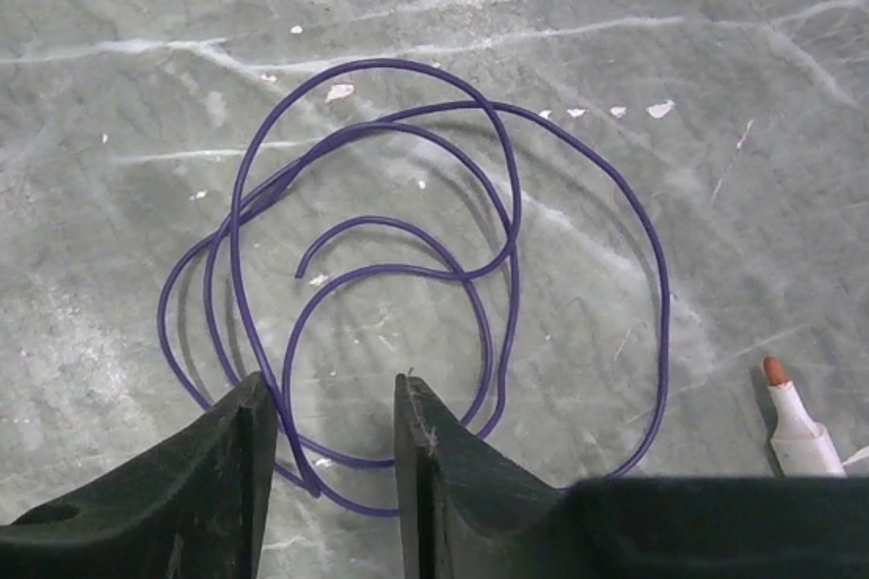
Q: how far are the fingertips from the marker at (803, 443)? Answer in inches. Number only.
4.5

